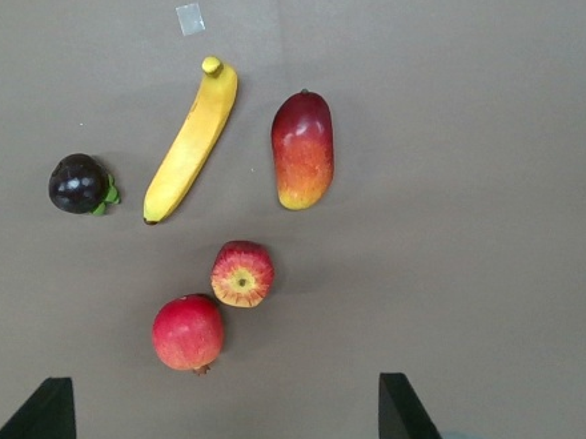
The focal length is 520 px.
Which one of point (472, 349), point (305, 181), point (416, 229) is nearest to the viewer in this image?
point (305, 181)

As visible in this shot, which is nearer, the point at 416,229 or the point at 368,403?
the point at 416,229

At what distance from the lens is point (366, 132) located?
0.565 m

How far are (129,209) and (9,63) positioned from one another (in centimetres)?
20.2

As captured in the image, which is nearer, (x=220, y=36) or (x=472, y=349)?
(x=220, y=36)

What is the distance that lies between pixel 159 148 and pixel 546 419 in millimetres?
566

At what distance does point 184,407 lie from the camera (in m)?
0.629

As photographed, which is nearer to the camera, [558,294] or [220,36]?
[220,36]

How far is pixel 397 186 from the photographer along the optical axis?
580mm

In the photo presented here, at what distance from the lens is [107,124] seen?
0.547 meters

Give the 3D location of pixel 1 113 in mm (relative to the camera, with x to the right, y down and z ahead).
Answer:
(-318, -115, 537)

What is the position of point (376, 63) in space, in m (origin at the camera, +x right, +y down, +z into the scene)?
(0.088, -0.168, 0.549)

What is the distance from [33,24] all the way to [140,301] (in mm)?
326

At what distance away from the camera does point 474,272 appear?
0.607 metres

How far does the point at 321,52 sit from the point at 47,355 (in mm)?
473

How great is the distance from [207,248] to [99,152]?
16.0 centimetres

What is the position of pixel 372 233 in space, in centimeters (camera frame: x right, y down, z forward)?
(8.8, 1.5, 59.1)

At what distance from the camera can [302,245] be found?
59.1 centimetres

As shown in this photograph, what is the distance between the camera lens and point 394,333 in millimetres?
621

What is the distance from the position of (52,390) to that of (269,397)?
0.523 m

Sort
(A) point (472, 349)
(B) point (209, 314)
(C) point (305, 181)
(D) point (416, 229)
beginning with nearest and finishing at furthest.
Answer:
(C) point (305, 181), (B) point (209, 314), (D) point (416, 229), (A) point (472, 349)

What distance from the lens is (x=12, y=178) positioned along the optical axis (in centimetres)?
55.4

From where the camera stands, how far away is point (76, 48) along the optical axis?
52.7 centimetres
